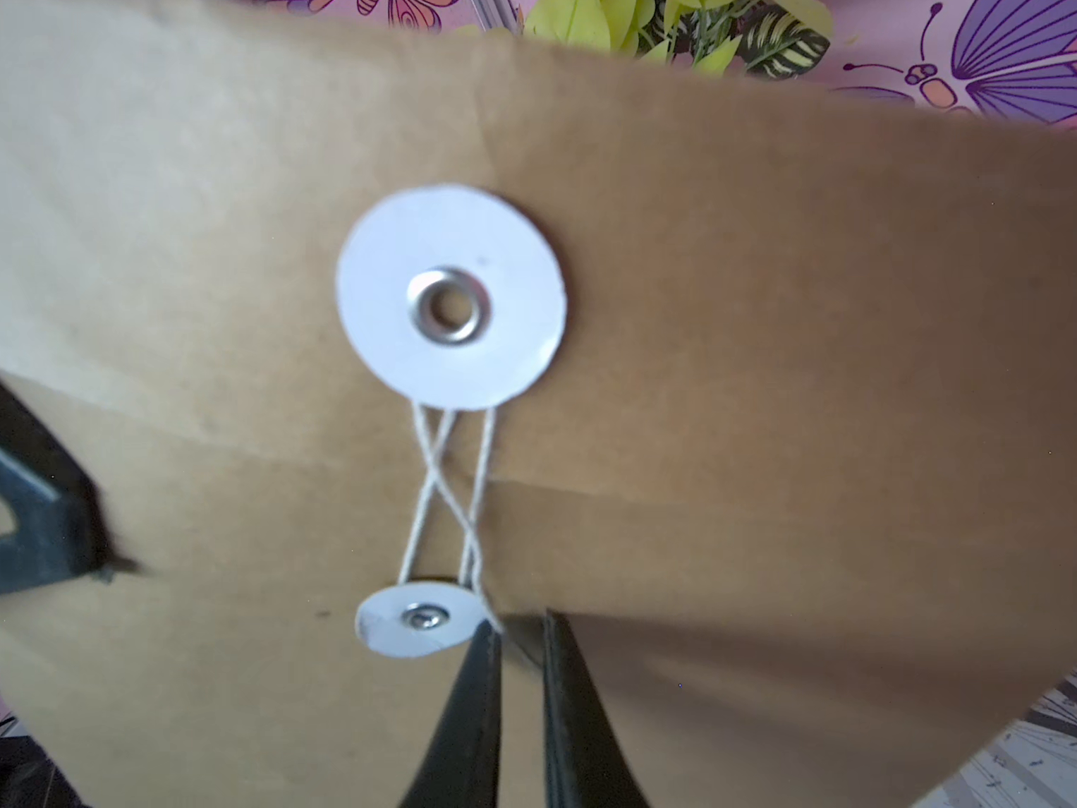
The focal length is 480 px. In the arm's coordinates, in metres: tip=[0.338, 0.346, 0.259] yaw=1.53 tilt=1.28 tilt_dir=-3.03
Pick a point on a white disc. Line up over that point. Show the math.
White disc: at (451, 294)
Going straight down, the gripper lands at: (522, 647)
Gap right in the image ~ 0.023 m, after correcting for the viewing angle (in raw pixels, the point is left of the landing spot)
Gap up in the image ~ 0.015 m
Image right, in the arm's axes = (cos(yaw), sin(yaw)) = (cos(1.53), sin(1.53)) = (0.041, 0.999)
Image up, in the arm's axes = (-sin(yaw), cos(yaw)) = (-0.999, 0.041)
Move = gap right * image right + gap up * image up = 0.023 * (0.041, 0.999) + 0.015 * (-0.999, 0.041) = (-0.014, 0.024) m
New position = tip + move = (0.338, 0.346) + (-0.014, 0.024) = (0.324, 0.370) m
Length of the move = sqrt((-0.014)**2 + 0.024**2) = 0.028 m
Lined up before the move (within 0.02 m)? 0.028 >= 0.02, so no
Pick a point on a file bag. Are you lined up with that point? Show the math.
File bag: at (807, 291)
Going straight down, the gripper lands at: (522, 647)
Gap right in the image ~ 0.061 m
Gap up in the image ~ 0.016 m
Image right, in the arm's axes = (cos(yaw), sin(yaw)) = (cos(1.53), sin(1.53)) = (0.041, 0.999)
Image up, in the arm's axes = (-sin(yaw), cos(yaw)) = (-0.999, 0.041)
Move = gap right * image right + gap up * image up = 0.061 * (0.041, 0.999) + 0.016 * (-0.999, 0.041) = (-0.013, 0.062) m
New position = tip + move = (0.338, 0.346) + (-0.013, 0.062) = (0.325, 0.408) m
Length of the move = sqrt((-0.013)**2 + 0.062**2) = 0.063 m
Lined up (within 0.02 m)? 0.063 >= 0.02, so no
